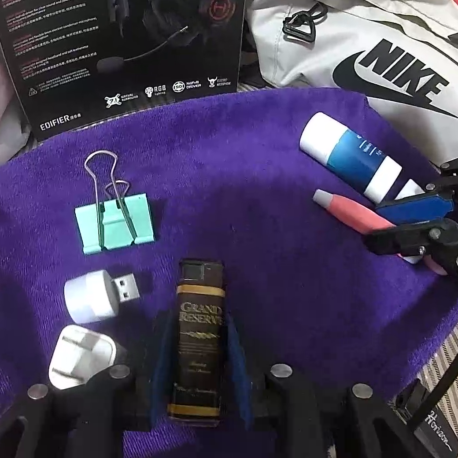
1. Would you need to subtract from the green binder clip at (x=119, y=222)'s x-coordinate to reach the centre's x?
no
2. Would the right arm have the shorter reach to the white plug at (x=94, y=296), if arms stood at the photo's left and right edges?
no
